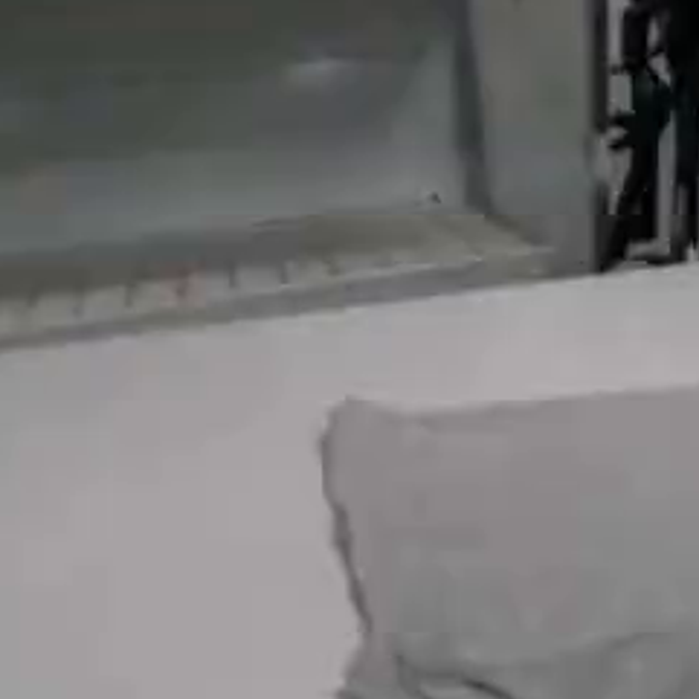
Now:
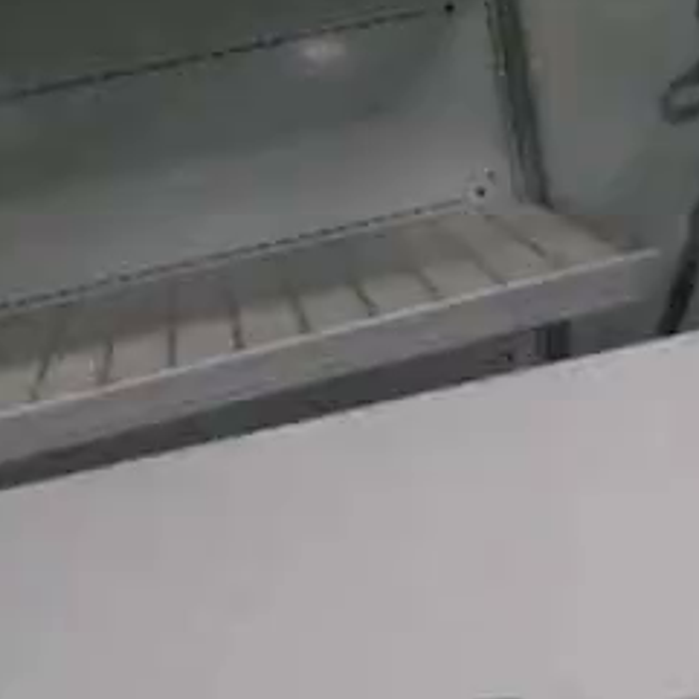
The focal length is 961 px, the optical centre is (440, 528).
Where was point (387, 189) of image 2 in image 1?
[362, 188]
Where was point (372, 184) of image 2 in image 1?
[350, 182]
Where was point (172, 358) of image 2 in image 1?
[183, 294]
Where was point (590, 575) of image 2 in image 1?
[427, 379]
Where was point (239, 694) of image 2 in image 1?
[236, 416]
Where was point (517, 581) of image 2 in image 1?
[389, 380]
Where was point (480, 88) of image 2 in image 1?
[442, 114]
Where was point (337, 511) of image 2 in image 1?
[297, 354]
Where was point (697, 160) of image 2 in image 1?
[582, 181]
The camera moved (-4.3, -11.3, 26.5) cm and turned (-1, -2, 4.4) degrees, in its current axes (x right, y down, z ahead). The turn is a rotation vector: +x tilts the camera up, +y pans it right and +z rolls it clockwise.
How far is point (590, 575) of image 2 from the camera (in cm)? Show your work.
Same point in image 1: (427, 379)
Lens distortion: small
Corrected for the turn = (427, 379) rotated by (1, 2, -4.4) degrees = (448, 362)
Disparity in y = 362 - 575 = -213 px
Pixels from centre = 362 - 528 = -166 px
Depth = (focal length · move down - pixels from centre · move ahead) / disparity = (961 · (-11.3) - (-166) · 26.5) / (-213) = (-10859.3 - (-4399)) / (-213) = -6460.3 / (-213) = 30.3 cm
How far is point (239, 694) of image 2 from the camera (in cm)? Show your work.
Same point in image 1: (236, 416)
Lens distortion: small
Corrected for the turn = (236, 416) rotated by (1, 2, -4.4) degrees = (262, 414)
Disparity in y = 414 - 694 = -280 px
Pixels from centre = 414 - 528 = -114 px
Depth = (focal length · move down - pixels from centre · move ahead) / disparity = (961 · (-11.3) - (-114) · 26.5) / (-280) = (-10859.3 - (-3021)) / (-280) = -7838.3 / (-280) = 28.0 cm
